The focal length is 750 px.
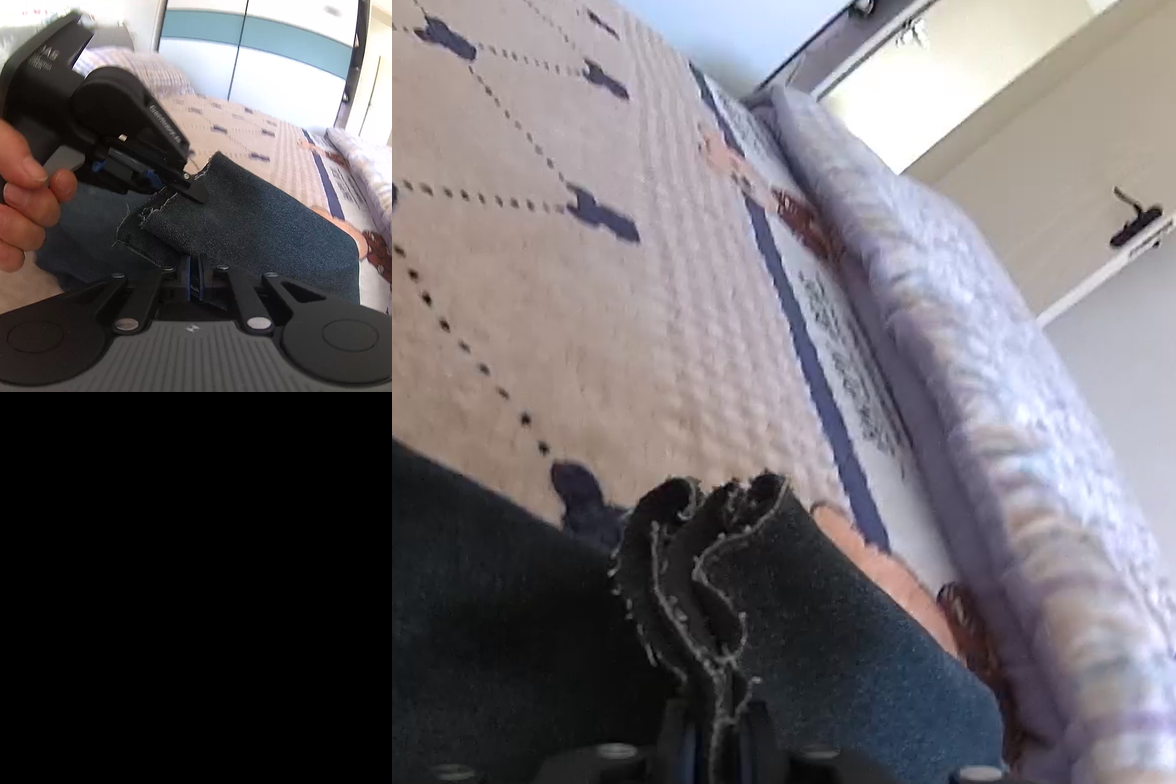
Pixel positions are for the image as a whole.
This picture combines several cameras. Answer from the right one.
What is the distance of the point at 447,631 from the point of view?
0.171 metres

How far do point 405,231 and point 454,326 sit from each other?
60mm

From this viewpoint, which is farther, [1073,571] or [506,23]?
[506,23]

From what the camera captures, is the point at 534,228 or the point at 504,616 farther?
the point at 534,228

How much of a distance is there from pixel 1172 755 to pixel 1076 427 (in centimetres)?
67.8

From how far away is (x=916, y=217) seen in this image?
42.08 inches

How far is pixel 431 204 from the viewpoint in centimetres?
33.6

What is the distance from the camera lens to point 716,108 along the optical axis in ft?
3.286

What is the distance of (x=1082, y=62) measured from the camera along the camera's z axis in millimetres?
2315

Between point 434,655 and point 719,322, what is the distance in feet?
1.158

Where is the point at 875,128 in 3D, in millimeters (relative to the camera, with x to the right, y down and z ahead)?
(473, -1351, 3642)

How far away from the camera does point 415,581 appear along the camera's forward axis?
0.171 metres

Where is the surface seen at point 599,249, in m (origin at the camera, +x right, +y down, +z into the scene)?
(-0.109, -0.089, 0.443)

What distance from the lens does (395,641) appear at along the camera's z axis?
15.9 centimetres

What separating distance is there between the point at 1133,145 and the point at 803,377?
1941mm

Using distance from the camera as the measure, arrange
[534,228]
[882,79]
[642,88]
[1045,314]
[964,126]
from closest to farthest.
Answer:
[534,228]
[642,88]
[1045,314]
[964,126]
[882,79]

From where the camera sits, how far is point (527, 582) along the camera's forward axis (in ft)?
0.638
